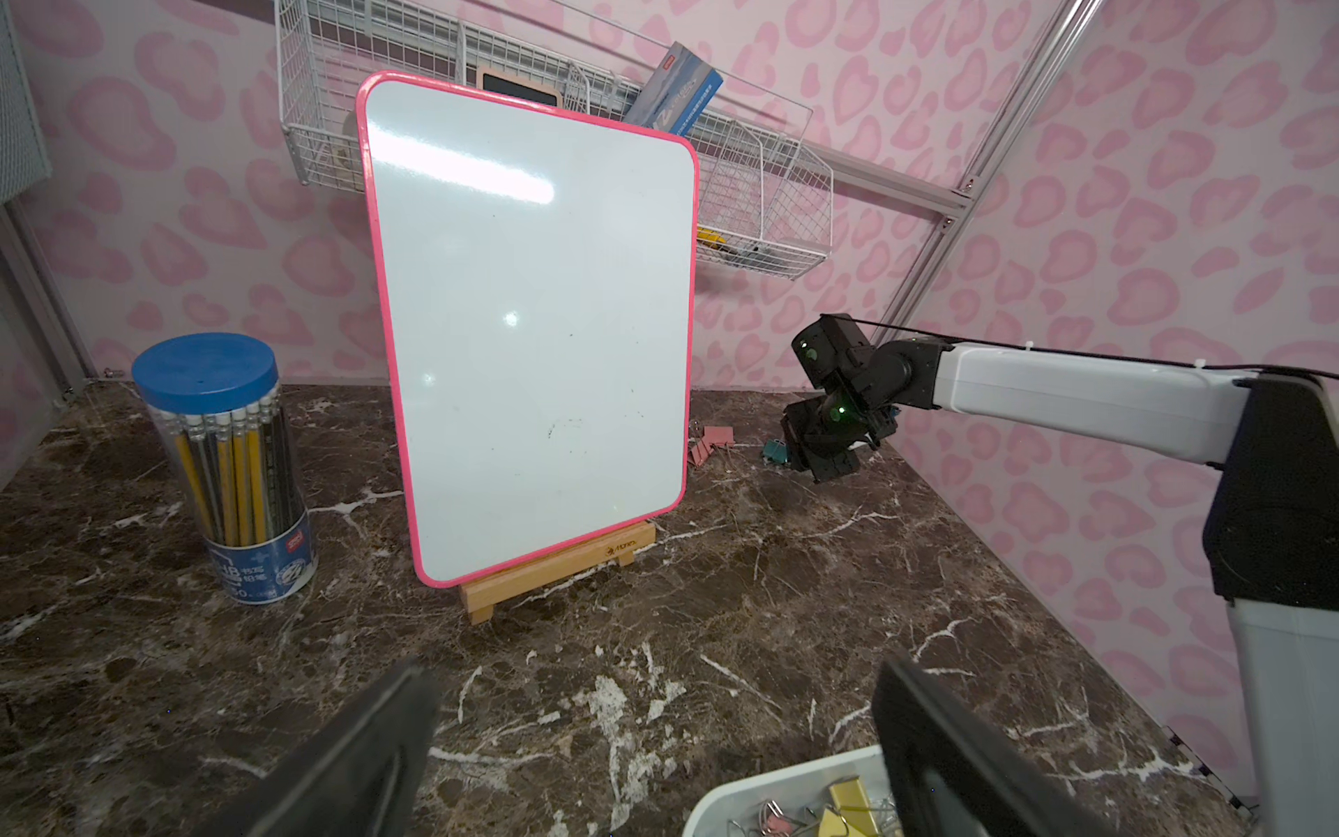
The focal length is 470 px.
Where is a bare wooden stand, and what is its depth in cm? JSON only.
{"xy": [495, 588], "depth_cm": 39.0}
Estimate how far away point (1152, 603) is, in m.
0.62
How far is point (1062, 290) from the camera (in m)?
0.69
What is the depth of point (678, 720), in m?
0.41
